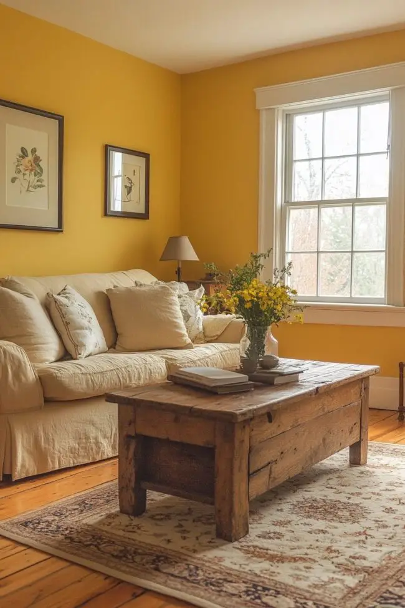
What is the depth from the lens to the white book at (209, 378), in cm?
268.4
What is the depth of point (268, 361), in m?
2.97
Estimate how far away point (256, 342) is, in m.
2.98
